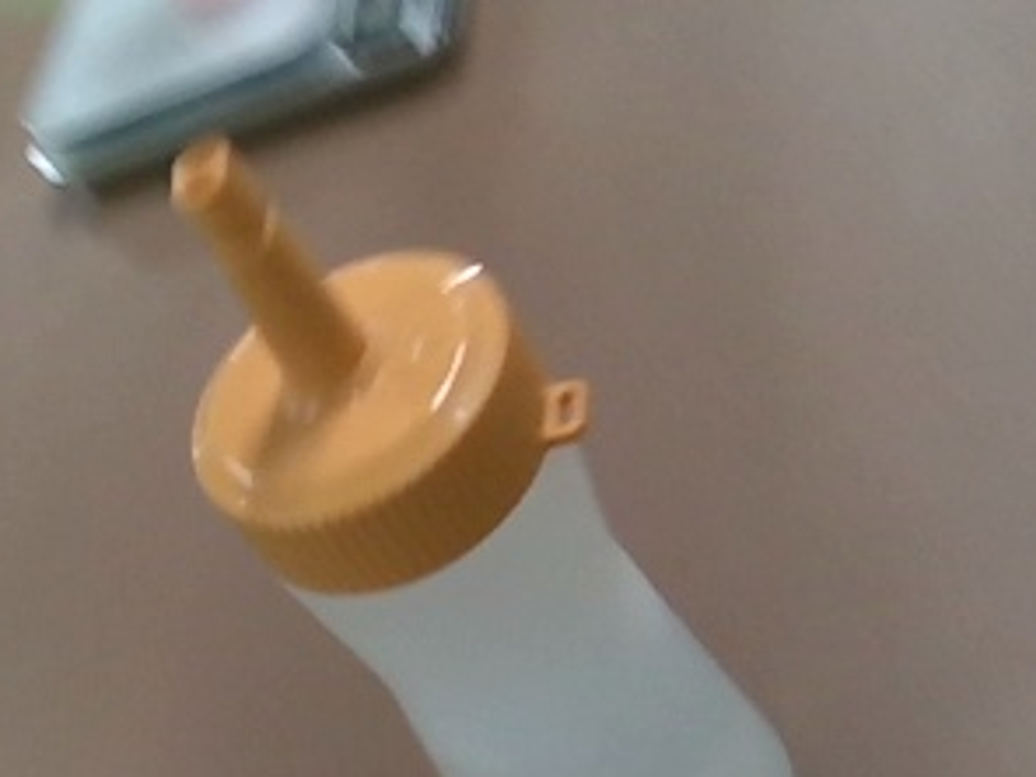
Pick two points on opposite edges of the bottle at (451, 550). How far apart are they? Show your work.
Actual size ≈ 4.7 cm
Endpoints: (338, 636), (582, 453)
Size in pixels = √((582 - 338)² + (636 - 453)²) = 305 px
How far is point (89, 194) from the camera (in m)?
0.607
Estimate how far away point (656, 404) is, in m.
0.388
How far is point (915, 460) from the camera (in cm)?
33.9
